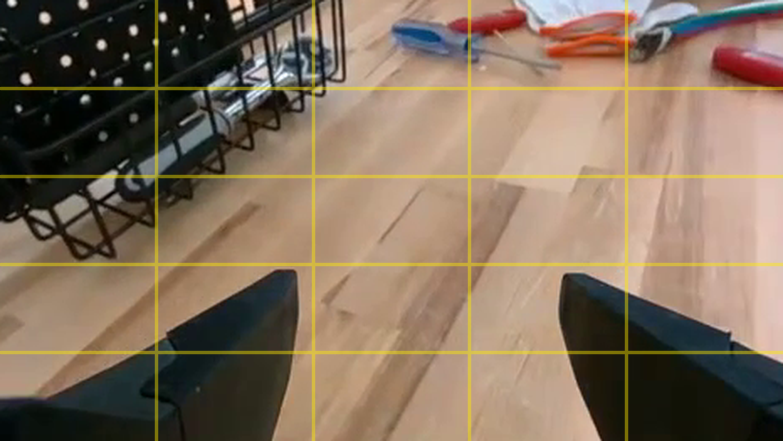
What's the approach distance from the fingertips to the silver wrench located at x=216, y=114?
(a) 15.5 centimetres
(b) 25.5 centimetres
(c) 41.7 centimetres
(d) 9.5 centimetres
b

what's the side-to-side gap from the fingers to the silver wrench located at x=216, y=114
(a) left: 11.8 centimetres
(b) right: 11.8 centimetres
a

